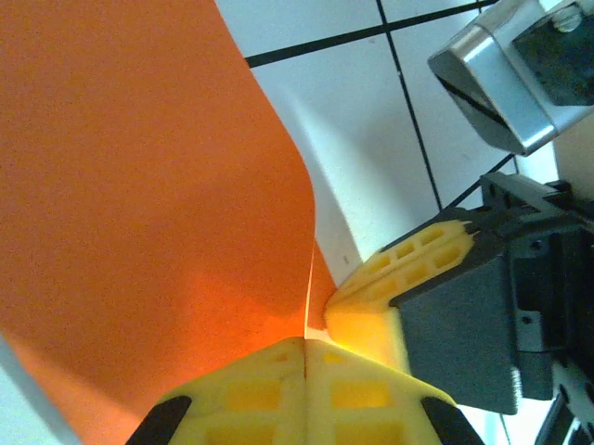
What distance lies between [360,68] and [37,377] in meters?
0.16

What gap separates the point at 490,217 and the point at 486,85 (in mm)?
46

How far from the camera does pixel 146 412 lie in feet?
0.36

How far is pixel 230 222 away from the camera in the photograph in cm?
12.6

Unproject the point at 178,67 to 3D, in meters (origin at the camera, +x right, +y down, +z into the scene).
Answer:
(-0.037, -0.050, 0.116)

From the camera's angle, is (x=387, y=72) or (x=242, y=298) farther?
(x=387, y=72)

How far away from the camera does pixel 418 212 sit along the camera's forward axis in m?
0.19

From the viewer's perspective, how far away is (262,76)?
0.443 ft

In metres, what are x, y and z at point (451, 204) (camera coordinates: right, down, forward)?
(0.089, -0.012, 0.208)

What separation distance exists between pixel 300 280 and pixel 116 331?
67 millimetres

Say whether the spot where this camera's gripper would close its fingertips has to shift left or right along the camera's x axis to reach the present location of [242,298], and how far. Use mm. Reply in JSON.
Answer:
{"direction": "left", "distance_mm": 20}

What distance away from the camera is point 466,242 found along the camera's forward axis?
124mm

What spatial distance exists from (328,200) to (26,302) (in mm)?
106

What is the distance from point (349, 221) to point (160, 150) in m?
0.08

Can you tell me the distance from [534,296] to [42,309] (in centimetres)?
14.3

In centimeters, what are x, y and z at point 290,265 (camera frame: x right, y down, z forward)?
(-0.2, 1.6, 14.1)

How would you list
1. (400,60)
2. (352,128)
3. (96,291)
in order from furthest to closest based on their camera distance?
(400,60), (352,128), (96,291)

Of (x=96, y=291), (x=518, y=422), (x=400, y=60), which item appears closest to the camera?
(x=96, y=291)

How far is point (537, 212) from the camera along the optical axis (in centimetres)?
11.9

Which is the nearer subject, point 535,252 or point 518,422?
point 535,252

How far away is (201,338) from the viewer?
4.70 inches

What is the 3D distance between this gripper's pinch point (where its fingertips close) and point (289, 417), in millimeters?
35

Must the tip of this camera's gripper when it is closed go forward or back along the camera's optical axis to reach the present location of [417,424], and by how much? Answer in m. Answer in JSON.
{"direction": "back", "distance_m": 0.037}

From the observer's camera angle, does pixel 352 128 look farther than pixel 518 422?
No

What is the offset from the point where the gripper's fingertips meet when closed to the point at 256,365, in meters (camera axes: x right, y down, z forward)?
(-0.009, -0.005, -0.018)

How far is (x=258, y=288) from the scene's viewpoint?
0.434ft

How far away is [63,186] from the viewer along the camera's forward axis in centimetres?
9.7
